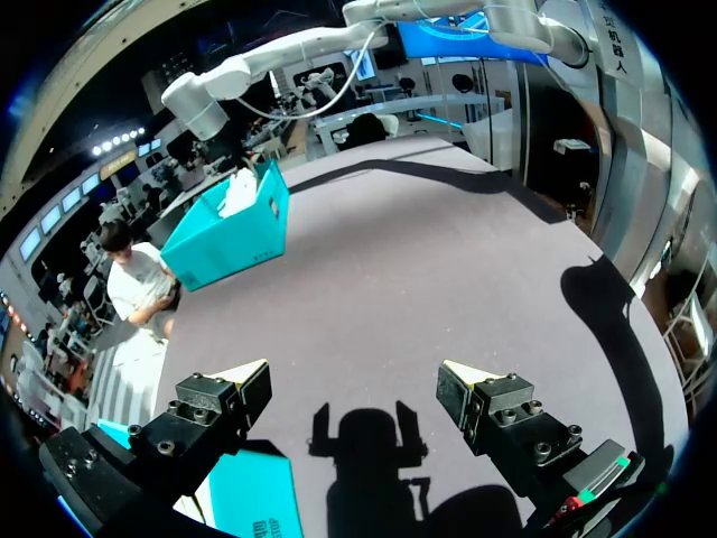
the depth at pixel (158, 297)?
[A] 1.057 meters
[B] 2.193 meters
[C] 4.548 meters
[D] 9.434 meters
A
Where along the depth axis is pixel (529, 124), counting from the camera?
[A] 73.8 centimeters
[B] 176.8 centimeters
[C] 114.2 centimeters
C
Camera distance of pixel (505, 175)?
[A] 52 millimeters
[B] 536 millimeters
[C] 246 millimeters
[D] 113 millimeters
B
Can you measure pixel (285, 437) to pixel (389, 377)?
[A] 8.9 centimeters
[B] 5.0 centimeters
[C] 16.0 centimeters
C
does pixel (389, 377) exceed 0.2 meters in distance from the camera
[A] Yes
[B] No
A
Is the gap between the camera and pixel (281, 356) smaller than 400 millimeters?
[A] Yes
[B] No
A
